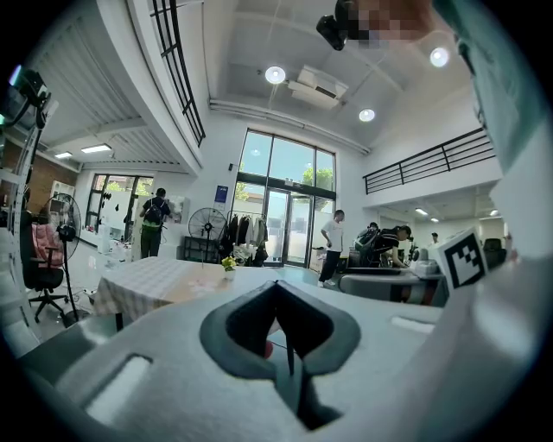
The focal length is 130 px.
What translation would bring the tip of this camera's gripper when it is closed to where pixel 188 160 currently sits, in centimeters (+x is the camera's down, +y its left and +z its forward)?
(-133.1, 191.1, 228.6)

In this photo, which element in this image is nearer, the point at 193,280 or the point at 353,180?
the point at 193,280

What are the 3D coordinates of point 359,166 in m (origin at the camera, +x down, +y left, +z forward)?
(-2.152, -3.457, 4.595)

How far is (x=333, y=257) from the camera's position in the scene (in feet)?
9.503

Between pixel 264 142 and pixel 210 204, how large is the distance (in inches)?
106.21

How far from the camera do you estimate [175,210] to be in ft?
8.618

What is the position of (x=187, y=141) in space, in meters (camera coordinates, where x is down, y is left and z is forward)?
(-1.498, 1.716, 2.008)

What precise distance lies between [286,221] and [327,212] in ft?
5.131

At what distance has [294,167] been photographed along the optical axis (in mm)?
4178

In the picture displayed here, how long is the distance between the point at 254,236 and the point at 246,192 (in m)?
1.377

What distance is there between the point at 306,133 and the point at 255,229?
377.5 centimetres

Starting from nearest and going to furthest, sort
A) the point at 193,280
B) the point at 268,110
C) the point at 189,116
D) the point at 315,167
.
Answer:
the point at 193,280 → the point at 189,116 → the point at 268,110 → the point at 315,167

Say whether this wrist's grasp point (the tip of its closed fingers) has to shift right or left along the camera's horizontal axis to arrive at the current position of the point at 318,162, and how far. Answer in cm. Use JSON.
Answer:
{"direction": "right", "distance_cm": 155.9}

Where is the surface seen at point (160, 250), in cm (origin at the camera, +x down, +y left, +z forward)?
(73.8, 261.3, 232.5)

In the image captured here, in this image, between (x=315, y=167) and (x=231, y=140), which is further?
(x=315, y=167)

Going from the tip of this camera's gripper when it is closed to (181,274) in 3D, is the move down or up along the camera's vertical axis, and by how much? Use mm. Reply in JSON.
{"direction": "down", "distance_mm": 322}

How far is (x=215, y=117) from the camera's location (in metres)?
3.331

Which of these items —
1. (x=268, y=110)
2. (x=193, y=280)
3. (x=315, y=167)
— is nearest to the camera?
(x=193, y=280)

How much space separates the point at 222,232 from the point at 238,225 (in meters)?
0.497

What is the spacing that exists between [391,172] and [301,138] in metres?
3.362

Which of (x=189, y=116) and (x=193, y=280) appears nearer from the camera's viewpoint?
(x=193, y=280)

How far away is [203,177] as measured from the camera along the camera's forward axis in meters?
3.171

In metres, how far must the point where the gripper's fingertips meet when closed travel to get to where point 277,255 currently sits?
3.858

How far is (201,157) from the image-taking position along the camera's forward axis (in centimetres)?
286.9

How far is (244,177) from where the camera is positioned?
12.077 feet

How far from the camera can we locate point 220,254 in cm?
293.4

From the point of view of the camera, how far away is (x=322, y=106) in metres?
3.170
